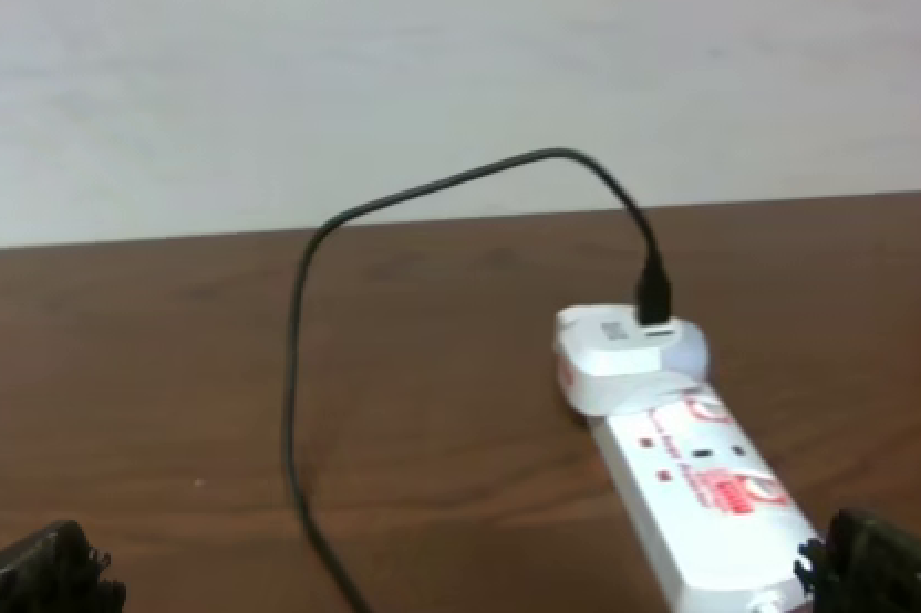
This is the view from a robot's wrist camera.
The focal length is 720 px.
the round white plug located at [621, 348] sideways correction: Right: 8.1cm
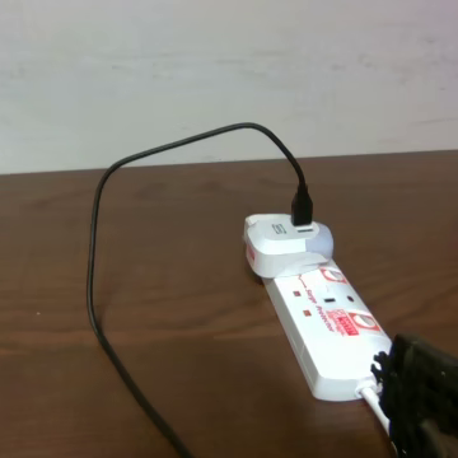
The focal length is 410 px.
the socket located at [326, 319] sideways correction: Right: 11.2cm
